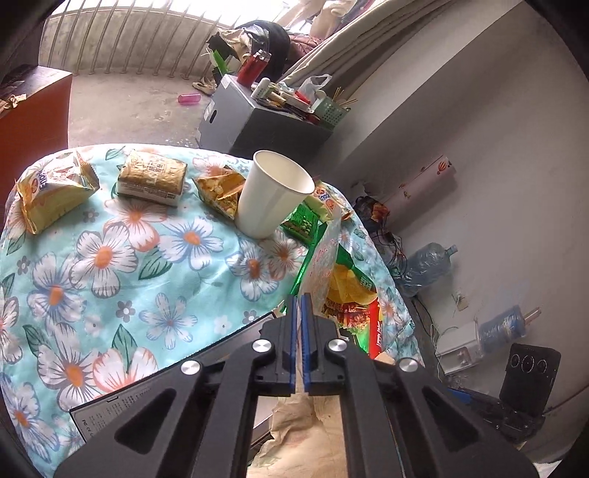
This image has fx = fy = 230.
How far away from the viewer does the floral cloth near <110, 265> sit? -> around 142 millimetres
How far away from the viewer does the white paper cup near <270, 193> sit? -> around 214 millimetres
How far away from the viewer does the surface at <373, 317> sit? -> around 278 millimetres
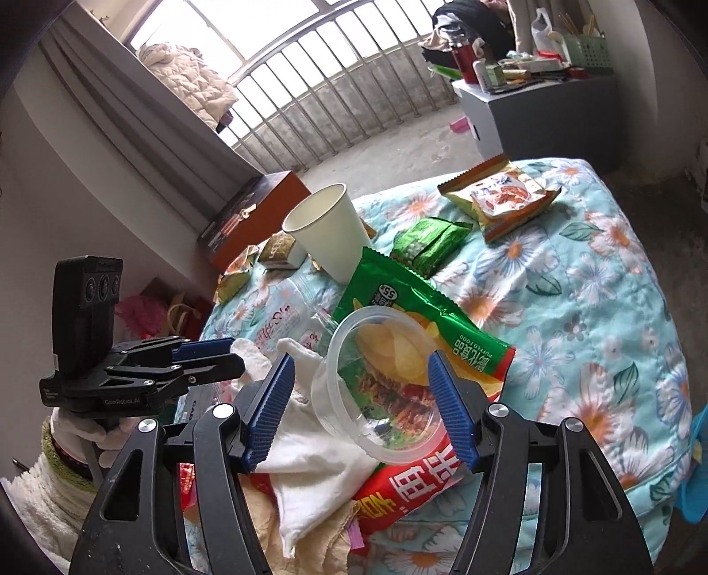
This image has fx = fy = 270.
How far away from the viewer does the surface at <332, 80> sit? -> around 1551 millimetres
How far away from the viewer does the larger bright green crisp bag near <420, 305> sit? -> around 183 millimetres
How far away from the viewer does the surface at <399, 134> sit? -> around 1670 millimetres
